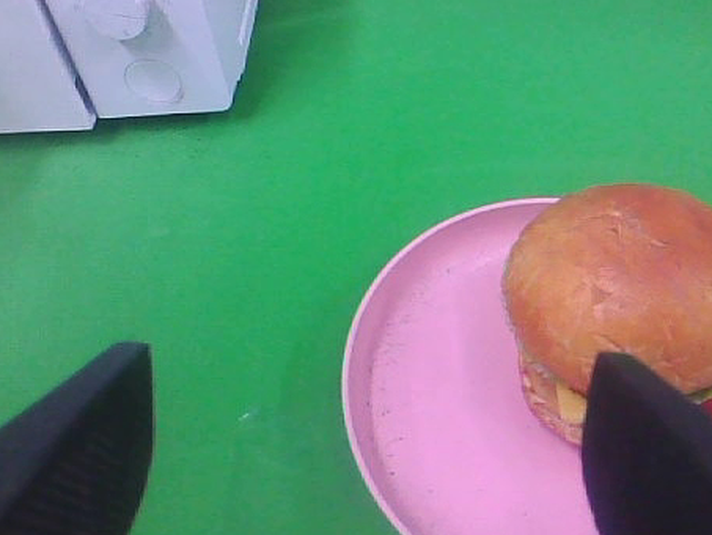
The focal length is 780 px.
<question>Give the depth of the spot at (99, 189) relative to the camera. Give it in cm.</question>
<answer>Maybe 51.9 centimetres.</answer>
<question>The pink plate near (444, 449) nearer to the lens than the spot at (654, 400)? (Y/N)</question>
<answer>N.</answer>
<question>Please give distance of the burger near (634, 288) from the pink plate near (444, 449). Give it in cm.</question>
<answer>It's about 11.9 centimetres.</answer>
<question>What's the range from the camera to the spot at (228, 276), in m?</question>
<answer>0.457 metres from the camera.</answer>
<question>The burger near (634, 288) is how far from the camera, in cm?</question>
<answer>Roughly 29.5 centimetres.</answer>
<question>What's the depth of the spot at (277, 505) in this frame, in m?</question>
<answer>Depth: 0.371 metres.</answer>
